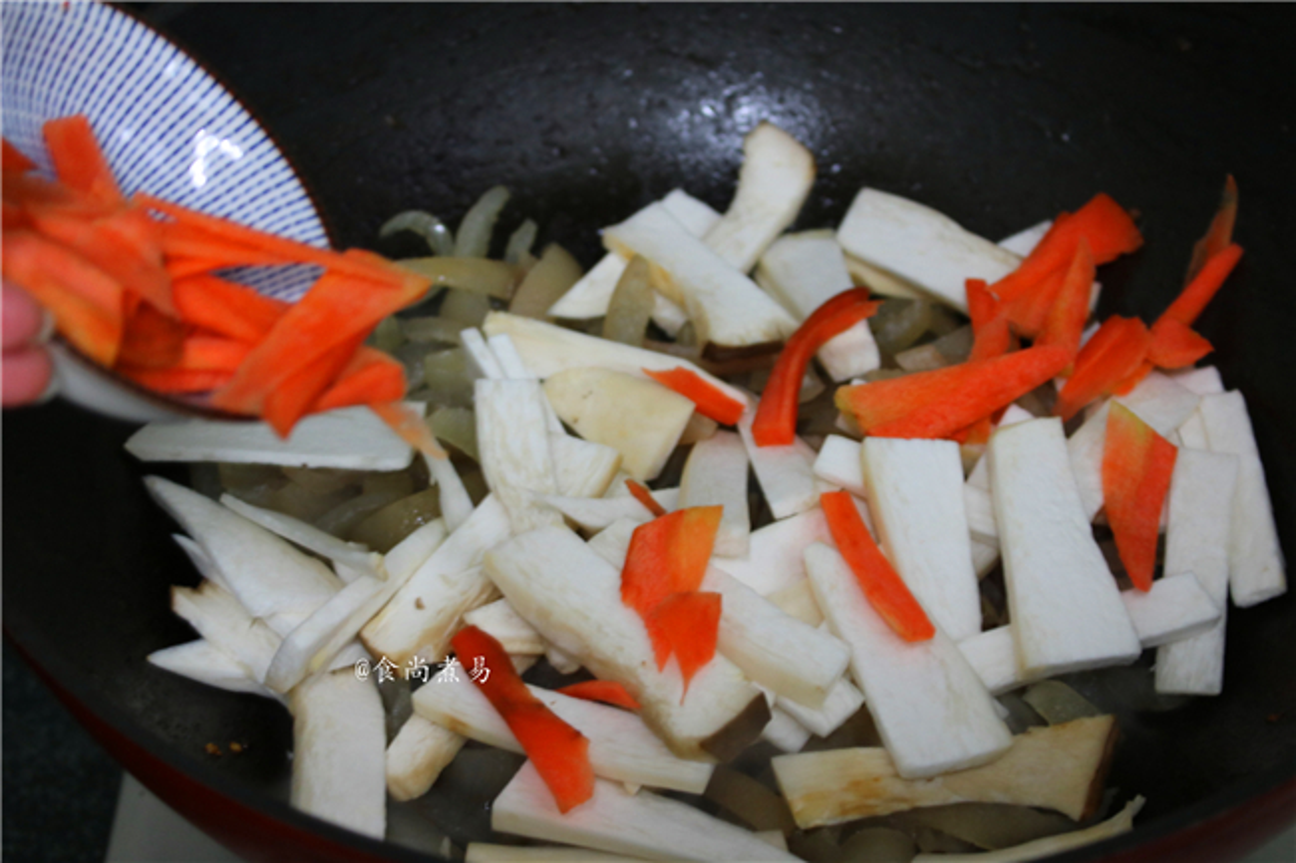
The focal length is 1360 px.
The range from the camera to the white mushroom strip at x=1001, y=780 is 8.9 inches.
Seen from the camera, pixel x=1161, y=411 lies at a depth of 10.6 inches.
Along the camera's viewing axis, pixel x=507, y=726 is 9.1 inches out.
Between pixel x=256, y=192 and pixel x=690, y=16, the nearer to the camera turns out to be pixel x=256, y=192.
The direct distance between the white mushroom strip at x=1001, y=780 and pixel x=1161, y=411 works out to 3.4 inches.
Measured in 3D, the distance from pixel x=256, y=192 to pixel x=507, y=726 is 4.3 inches.
